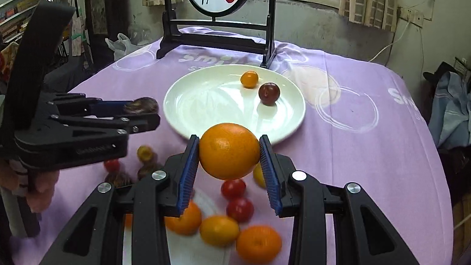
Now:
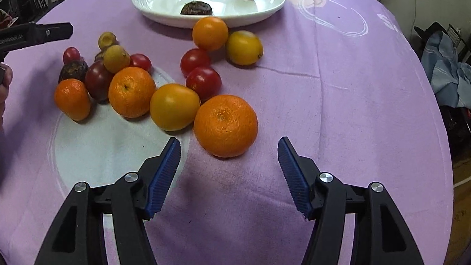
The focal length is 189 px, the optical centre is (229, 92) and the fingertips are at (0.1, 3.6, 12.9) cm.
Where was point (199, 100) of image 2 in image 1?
[238, 224]
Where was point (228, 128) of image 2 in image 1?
[262, 250]
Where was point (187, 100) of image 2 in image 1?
[230, 227]
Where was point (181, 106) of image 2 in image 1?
[225, 231]
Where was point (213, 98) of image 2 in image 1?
[251, 228]
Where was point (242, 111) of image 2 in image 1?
[271, 238]
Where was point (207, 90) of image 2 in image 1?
[243, 217]
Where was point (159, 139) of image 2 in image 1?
[206, 250]
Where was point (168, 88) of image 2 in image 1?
[215, 219]
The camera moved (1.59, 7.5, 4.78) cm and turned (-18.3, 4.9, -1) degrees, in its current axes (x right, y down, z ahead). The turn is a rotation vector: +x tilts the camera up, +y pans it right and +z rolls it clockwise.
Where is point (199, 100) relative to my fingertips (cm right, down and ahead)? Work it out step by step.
In image 1: (238, 224)
Lens distortion: too large to triangulate
Estimated depth ≈ 14.5 cm
Right of the camera = (x - centre x) · depth / focal length = (199 - 229) · 14.5 / 189 = -2.3 cm
Down from the camera = (y - centre y) · depth / focal length = (100 - 92) · 14.5 / 189 = 0.6 cm
Offset = (right, down, depth) - fingertips = (-2.3, 0.6, 14.5) - (0.1, 3.6, 12.9) = (-2.4, -3.0, 1.6) cm
Is that point where the fingertips would close? no
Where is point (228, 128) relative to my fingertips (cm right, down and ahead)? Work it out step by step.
In image 1: (262, 250)
Lens distortion: too large to triangulate
Estimated depth ≈ 11.6 cm
Right of the camera = (x - centre x) · depth / focal length = (228 - 229) · 11.6 / 189 = -0.1 cm
Down from the camera = (y - centre y) · depth / focal length = (128 - 92) · 11.6 / 189 = 2.2 cm
Offset = (right, down, depth) - fingertips = (-0.1, 2.2, 11.6) - (0.1, 3.6, 12.9) = (-0.2, -1.4, -1.3) cm
Is that point where the fingertips would close? maybe
